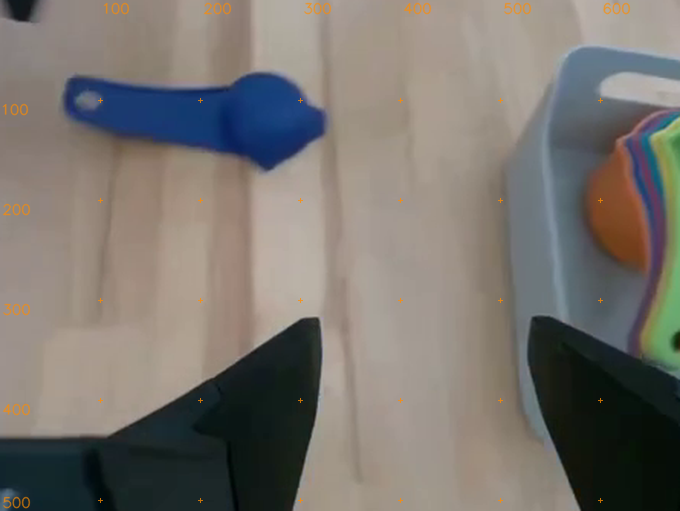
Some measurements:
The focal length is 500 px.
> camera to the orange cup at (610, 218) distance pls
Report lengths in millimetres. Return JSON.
{"value_mm": 262}
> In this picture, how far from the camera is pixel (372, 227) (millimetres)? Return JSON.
{"value_mm": 270}
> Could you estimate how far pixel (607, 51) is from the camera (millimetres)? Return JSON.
{"value_mm": 230}
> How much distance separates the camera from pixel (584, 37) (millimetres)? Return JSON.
{"value_mm": 341}
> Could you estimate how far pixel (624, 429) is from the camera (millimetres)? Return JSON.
{"value_mm": 69}
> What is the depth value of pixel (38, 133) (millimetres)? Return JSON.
{"value_mm": 268}
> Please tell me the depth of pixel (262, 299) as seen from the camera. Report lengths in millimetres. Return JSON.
{"value_mm": 250}
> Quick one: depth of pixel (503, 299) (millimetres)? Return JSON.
{"value_mm": 264}
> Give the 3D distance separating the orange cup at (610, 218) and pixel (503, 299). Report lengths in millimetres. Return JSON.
{"value_mm": 75}
